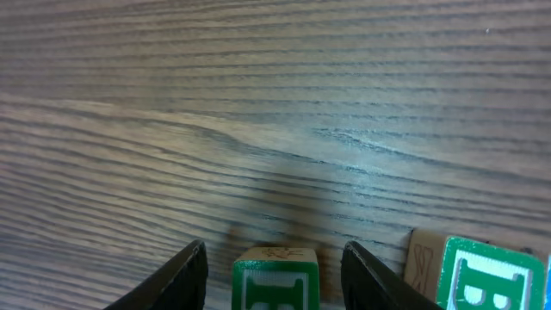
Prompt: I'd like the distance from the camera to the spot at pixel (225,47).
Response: 14.7 centimetres

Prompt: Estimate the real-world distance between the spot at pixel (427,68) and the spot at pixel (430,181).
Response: 5.4 centimetres

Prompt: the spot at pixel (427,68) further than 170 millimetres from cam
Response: No

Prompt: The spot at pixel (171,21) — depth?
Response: 15.3 centimetres

